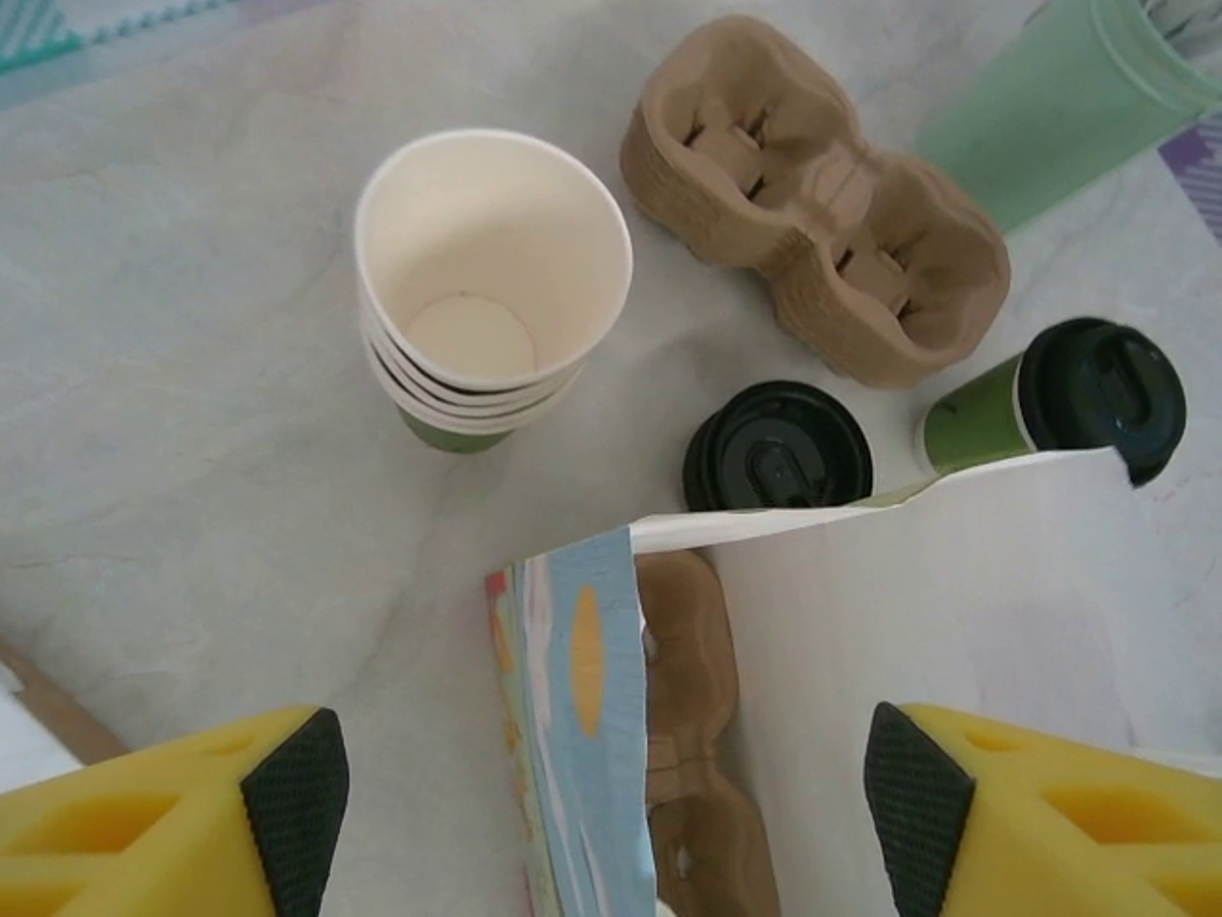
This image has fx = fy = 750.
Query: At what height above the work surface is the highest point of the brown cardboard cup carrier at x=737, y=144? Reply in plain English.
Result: The top of the brown cardboard cup carrier at x=737, y=144 is 8.9 centimeters above the work surface.
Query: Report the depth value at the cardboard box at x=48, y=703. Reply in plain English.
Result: The cardboard box at x=48, y=703 sits 30.0 centimeters from the camera.
